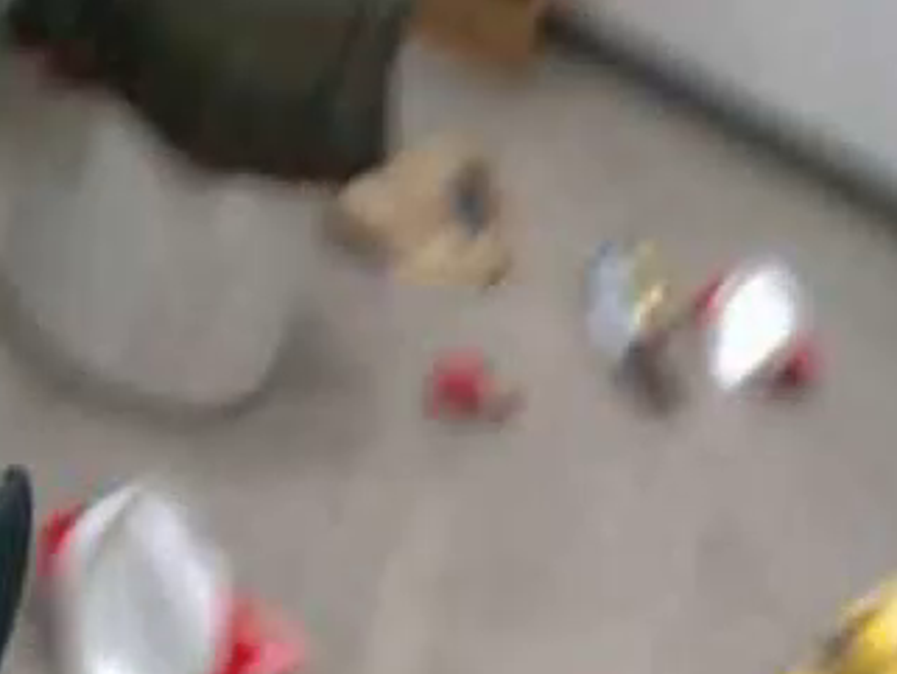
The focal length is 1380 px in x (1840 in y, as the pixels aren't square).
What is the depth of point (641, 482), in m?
1.172
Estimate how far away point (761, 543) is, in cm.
118.1
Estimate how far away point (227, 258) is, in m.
0.914
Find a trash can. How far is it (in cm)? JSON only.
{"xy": [210, 6], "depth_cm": 82.2}
